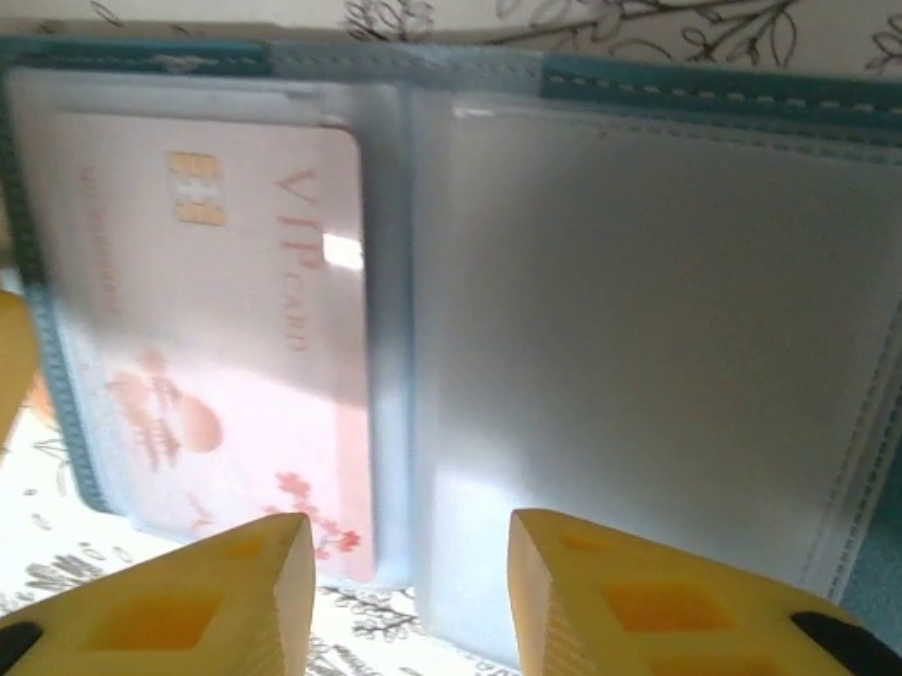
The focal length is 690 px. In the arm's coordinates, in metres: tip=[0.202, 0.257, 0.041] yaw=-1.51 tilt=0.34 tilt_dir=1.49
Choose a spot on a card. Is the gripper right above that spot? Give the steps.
Card: pixel (223, 334)
Where the gripper would land: (458, 439)
Gap right in the image ≈ -0.041 m
Gap up in the image ≈ 0.016 m
Image right, in the arm's axes = (cos(yaw), sin(yaw)) = (cos(-1.51), sin(-1.51)) = (0.061, -0.998)
Image up, in the arm's axes = (-sin(yaw), cos(yaw)) = (0.998, 0.061)
Move = gap right × image right + gap up × image up = -0.041 × (0.061, -0.998) + 0.016 × (0.998, 0.061) = (0.013, 0.042) m
Target = tip + move = (0.202, 0.257) + (0.013, 0.042) = (0.215, 0.299) m
Distance to move = √(0.013² + 0.042²) = 0.044 m
Lined up (within 0.02 m)? 0.044 ≥ 0.02, so no
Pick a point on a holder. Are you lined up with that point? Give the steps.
Holder: pixel (680, 334)
Where the gripper would land: (458, 439)
Gap right in the image ≈ 0.032 m
Gap up in the image ≈ 0.026 m
Image right, in the arm's axes = (cos(yaw), sin(yaw)) = (cos(-1.51), sin(-1.51)) = (0.061, -0.998)
Image up, in the arm's axes = (-sin(yaw), cos(yaw)) = (0.998, 0.061)
Move = gap right × image right + gap up × image up = 0.032 × (0.061, -0.998) + 0.026 × (0.998, 0.061) = (0.028, -0.030) m
Target = tip + move = (0.202, 0.257) + (0.028, -0.030) = (0.230, 0.227) m
Distance to move = √(0.028² + (-0.030)²) = 0.041 m
Lined up (within 0.02 m)? 0.041 ≥ 0.02, so no
